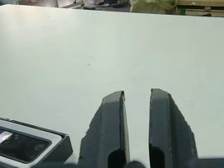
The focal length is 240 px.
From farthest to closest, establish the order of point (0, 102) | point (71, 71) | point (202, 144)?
point (71, 71), point (0, 102), point (202, 144)

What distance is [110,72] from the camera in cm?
37.9

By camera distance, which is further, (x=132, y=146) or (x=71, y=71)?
(x=71, y=71)

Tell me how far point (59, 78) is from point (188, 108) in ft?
0.645

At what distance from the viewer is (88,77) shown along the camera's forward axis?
36.7 centimetres

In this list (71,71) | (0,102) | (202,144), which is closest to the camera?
(202,144)

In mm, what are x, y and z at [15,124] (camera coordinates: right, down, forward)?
(-91, 39, 242)

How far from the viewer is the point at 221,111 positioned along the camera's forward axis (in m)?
0.256

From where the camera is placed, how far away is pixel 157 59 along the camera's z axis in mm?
404

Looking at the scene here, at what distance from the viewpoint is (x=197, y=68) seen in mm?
362

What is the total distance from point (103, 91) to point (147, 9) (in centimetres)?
248.9

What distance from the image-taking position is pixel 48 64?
0.429 meters

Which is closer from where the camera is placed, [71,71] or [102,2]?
[71,71]

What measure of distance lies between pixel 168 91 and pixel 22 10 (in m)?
0.765

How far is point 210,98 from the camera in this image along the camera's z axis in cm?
28.2

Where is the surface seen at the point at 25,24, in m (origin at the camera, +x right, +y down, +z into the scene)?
(-0.231, -0.160, 0.715)

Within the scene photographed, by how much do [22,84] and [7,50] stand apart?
0.177 m

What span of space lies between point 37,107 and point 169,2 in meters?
2.581

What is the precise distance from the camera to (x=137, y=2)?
265.9cm

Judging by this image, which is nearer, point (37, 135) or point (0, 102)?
point (37, 135)

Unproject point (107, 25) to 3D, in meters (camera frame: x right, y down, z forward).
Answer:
(-0.010, -0.145, 0.635)

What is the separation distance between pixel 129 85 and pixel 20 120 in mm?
141

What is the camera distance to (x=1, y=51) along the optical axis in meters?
0.514
